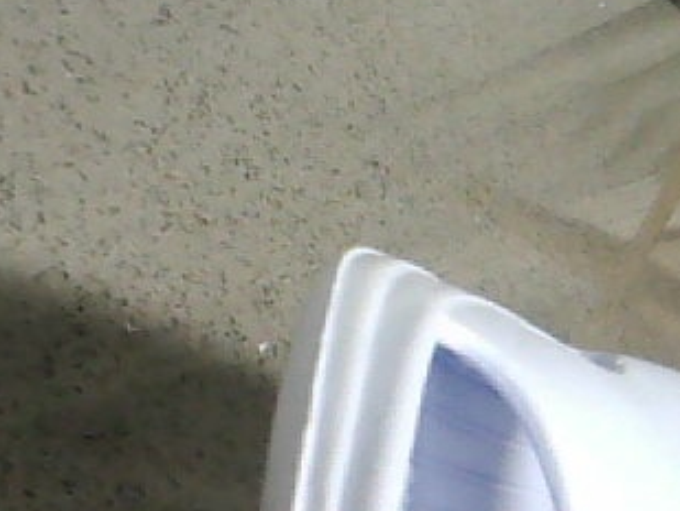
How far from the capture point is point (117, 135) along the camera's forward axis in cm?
28.1

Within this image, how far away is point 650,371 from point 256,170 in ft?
0.631

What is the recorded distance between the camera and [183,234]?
292 millimetres

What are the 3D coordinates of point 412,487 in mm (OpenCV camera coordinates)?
(11, 35, 160)

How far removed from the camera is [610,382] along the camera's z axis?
145 millimetres

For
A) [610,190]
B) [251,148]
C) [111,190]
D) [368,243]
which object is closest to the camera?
[111,190]

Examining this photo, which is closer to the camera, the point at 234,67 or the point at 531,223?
the point at 234,67

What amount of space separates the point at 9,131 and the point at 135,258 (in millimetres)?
44

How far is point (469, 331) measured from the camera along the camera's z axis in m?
0.136

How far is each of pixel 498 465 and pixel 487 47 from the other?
1.244 feet

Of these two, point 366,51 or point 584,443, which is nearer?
point 584,443

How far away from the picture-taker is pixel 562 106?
1.957 feet

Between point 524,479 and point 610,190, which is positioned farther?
point 610,190

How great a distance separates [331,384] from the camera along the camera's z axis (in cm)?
11.4

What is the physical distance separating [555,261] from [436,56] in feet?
0.386

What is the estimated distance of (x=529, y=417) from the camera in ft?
0.433

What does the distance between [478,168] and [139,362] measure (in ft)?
0.811

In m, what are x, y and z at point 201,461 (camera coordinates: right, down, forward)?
(-0.035, 0.052, 0.270)

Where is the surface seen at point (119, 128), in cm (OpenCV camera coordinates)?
(-5.7, -3.3, 28.3)

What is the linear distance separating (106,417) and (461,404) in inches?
4.62

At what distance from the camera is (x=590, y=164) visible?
1.994 feet

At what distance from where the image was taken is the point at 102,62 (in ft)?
0.935

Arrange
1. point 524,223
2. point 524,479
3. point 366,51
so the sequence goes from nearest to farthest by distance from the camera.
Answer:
point 524,479
point 366,51
point 524,223
